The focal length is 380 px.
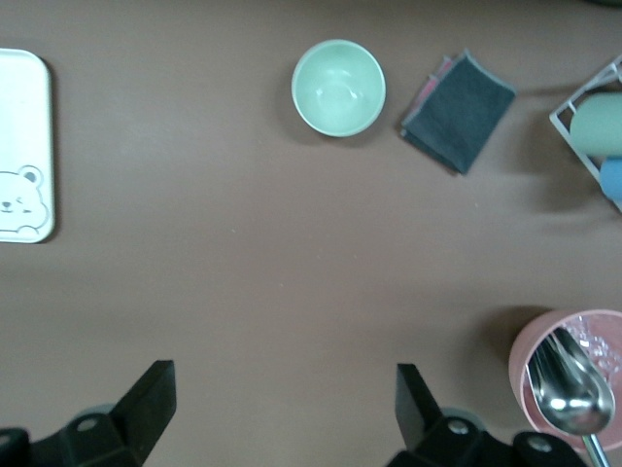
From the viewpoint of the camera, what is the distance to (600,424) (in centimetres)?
49.6

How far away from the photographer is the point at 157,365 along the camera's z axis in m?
0.147

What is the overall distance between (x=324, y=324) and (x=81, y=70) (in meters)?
0.508

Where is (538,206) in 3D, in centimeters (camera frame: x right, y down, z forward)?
(33.8, -4.3, 55.9)

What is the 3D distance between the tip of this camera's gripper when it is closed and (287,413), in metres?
0.477

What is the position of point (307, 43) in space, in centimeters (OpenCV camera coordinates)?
(-0.8, -27.2, 53.0)

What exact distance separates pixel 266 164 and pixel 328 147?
0.303 ft

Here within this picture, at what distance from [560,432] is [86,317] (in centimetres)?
70.3

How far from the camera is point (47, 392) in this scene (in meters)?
0.576

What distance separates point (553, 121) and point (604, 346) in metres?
0.343

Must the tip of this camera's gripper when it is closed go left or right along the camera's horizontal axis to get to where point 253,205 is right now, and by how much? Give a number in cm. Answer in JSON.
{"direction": "left", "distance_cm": 7.8}

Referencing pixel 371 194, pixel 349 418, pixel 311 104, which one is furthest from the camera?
pixel 349 418

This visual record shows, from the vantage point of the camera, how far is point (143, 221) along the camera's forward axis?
0.552 meters

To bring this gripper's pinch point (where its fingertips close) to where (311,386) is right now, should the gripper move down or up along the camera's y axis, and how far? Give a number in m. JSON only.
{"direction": "down", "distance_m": 0.175}

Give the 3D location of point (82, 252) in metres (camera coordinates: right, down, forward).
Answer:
(-0.345, 0.026, 0.556)

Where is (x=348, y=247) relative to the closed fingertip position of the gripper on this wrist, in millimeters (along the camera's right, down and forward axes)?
(63, -41, 398)

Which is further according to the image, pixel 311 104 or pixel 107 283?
pixel 107 283

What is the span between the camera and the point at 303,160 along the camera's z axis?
1.794 feet

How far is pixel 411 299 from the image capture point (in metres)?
0.571

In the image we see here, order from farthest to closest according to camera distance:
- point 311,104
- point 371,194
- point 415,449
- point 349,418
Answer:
point 349,418
point 371,194
point 311,104
point 415,449

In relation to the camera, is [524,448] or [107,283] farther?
[107,283]

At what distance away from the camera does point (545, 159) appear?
552 mm

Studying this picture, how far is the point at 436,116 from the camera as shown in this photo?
52.4cm

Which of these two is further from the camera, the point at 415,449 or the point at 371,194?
the point at 371,194

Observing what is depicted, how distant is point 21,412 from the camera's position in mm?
579

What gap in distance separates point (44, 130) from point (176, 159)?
190mm

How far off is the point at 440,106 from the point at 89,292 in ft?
1.906
